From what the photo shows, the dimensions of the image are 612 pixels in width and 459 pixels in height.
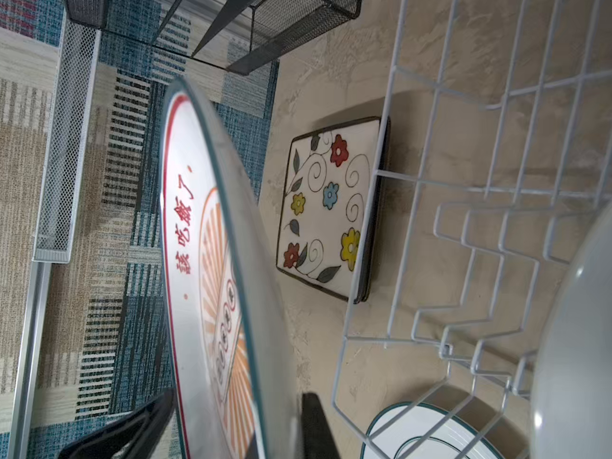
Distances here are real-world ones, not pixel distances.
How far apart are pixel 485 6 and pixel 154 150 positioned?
1.955 feet

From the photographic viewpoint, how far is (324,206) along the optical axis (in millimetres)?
464

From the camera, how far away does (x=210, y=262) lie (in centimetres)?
16.9

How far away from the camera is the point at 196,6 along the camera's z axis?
645 mm

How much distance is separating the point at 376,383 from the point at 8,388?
67.6cm

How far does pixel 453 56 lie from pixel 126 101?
579mm

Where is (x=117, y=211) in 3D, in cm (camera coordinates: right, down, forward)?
(-38.4, -3.3, 63.4)

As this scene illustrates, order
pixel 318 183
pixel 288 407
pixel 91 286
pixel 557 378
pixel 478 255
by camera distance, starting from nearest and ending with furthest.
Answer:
pixel 288 407
pixel 557 378
pixel 478 255
pixel 318 183
pixel 91 286

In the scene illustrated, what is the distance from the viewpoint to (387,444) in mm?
356

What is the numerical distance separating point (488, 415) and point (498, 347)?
0.191 feet

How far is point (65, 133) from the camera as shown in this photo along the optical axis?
544 mm

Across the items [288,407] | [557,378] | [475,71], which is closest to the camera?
[288,407]

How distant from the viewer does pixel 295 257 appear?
509 mm

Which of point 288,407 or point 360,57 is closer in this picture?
point 288,407

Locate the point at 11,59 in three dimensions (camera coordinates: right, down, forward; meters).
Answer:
(-0.497, -0.268, 0.518)

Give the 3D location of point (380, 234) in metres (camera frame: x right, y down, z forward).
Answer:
(0.095, 0.006, 0.416)

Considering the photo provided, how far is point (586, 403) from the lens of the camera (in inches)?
4.12

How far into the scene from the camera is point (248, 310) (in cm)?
6.8

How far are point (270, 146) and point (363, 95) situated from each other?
0.280m

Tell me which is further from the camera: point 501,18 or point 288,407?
point 501,18

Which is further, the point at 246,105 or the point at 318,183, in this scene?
the point at 246,105

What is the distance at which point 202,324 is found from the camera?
19.6cm

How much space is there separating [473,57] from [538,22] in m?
0.056
